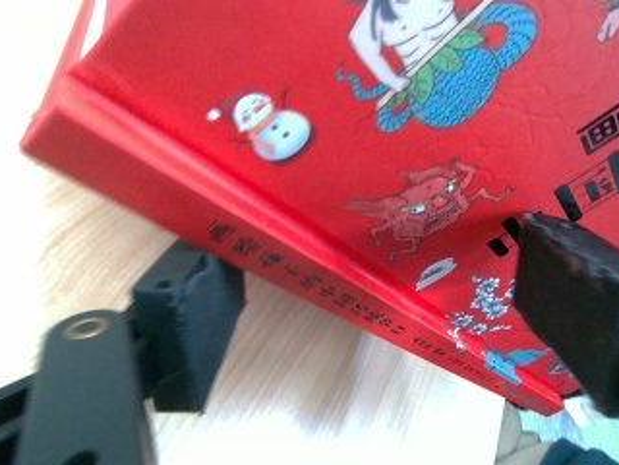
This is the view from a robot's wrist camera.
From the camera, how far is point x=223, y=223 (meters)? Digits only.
0.079

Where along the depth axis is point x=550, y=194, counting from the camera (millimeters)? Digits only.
102

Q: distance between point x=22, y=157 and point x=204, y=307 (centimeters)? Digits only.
17.4

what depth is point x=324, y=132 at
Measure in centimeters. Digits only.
8.4

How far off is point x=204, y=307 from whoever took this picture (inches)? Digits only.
2.9

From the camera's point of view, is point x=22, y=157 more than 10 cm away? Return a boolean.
true

